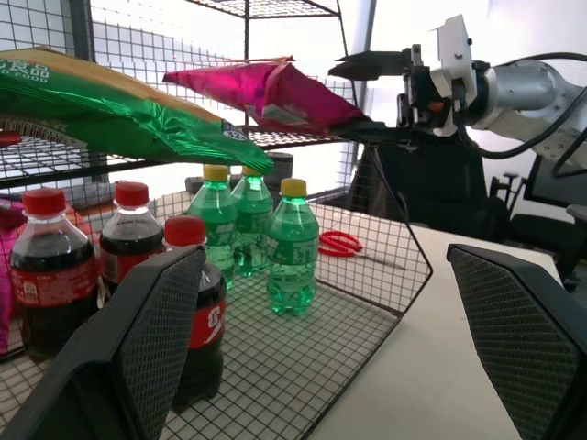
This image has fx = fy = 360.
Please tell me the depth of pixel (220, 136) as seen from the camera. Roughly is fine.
8 in.
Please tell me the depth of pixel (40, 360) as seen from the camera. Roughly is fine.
12 in.
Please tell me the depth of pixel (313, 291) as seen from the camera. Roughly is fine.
17 in.
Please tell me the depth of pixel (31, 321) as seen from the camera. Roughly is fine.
12 in.
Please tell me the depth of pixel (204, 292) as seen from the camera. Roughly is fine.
10 in.
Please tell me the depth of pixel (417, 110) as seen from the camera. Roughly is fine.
13 in.
